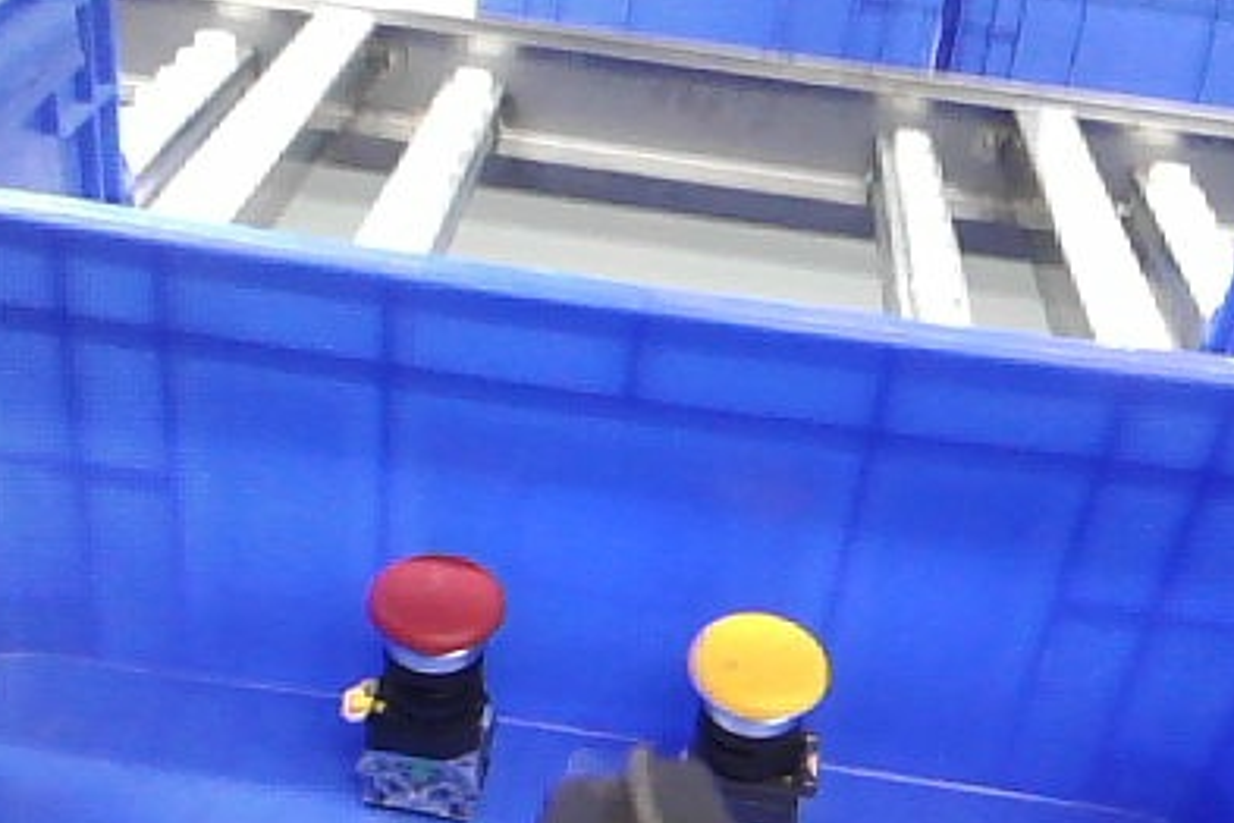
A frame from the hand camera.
The camera sees the yellow button near x=755, y=664 at a depth of 0.41m.
The physical width of the red button near x=441, y=607 comes out to 0.04m.
A grasp on the yellow button near x=755, y=664 requires a jaw opening of about 0.04m.
